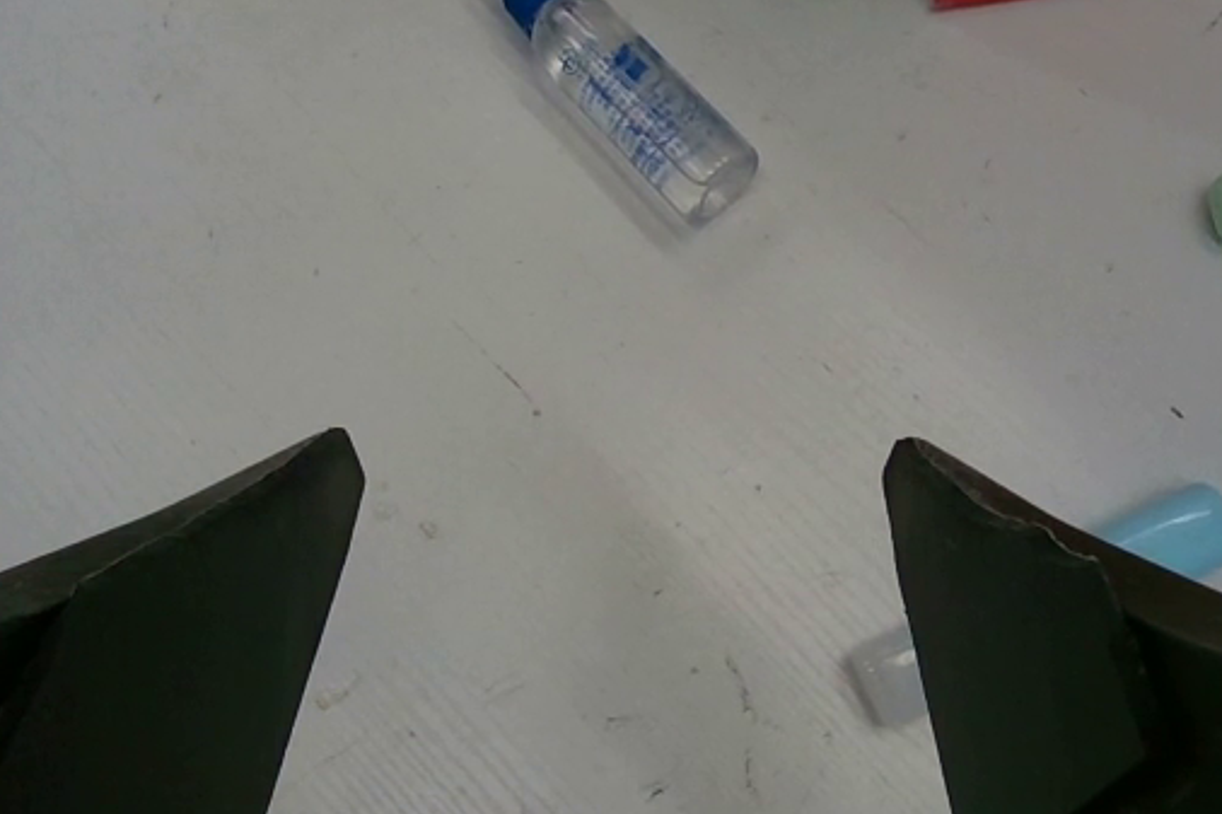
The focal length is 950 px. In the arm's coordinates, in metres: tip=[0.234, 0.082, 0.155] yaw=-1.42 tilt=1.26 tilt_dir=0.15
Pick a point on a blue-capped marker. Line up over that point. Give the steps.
Blue-capped marker: pixel (1155, 535)
Spot straight below the gripper: (633, 585)
Offset right in the image ≈ 0.149 m
Offset up in the image ≈ 0.013 m
Image right, in the arm's axes = (cos(yaw), sin(yaw)) = (cos(-1.42), sin(-1.42)) = (0.150, -0.989)
Image up, in the arm's axes = (-sin(yaw), cos(yaw)) = (0.989, 0.150)
Move = offset right × image right + offset up × image up = 0.149 × (0.150, -0.989) + 0.013 × (0.989, 0.150) = (0.035, -0.145) m
Target = tip + move = (0.234, 0.082) + (0.035, -0.145) = (0.269, -0.063) m
Distance to move = √(0.035² + (-0.145)²) = 0.149 m
Already lined up (within 0.02 m)? 0.149 ≥ 0.02, so no
